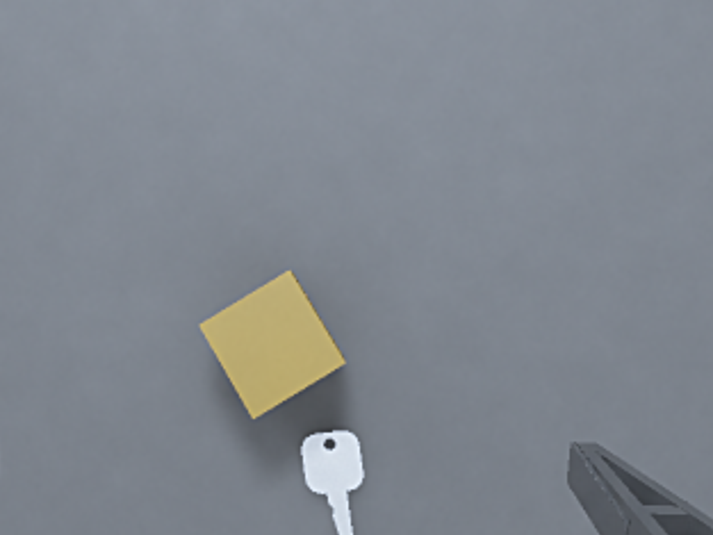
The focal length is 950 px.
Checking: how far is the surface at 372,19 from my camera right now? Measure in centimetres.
32.8
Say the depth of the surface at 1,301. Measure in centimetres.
32.1
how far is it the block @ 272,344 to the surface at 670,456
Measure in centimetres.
13.4
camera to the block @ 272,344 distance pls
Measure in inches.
11.4
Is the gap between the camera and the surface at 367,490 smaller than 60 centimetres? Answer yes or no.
yes
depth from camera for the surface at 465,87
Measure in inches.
12.9
